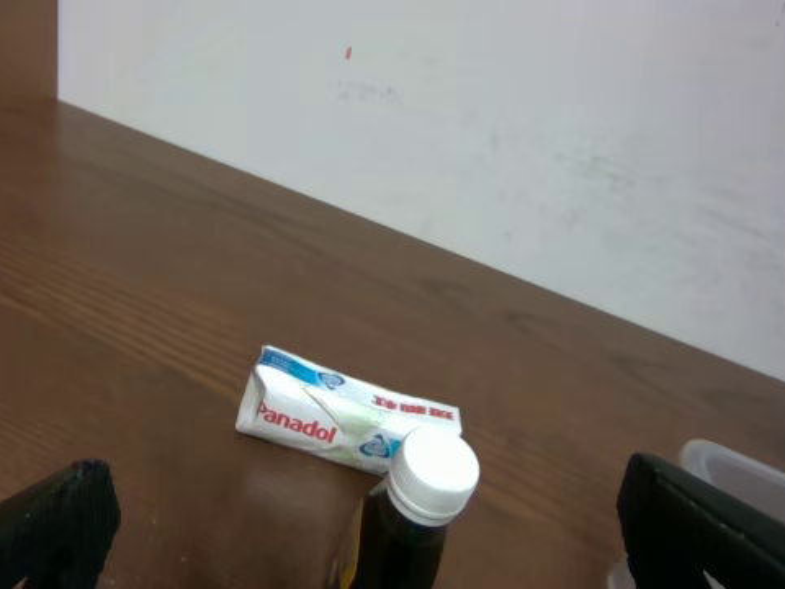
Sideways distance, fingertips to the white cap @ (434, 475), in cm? 2.8 centimeters right.
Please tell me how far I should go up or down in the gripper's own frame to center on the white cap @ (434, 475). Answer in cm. 6.3 centimeters down.
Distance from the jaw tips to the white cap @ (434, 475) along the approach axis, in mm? 66 millimeters.
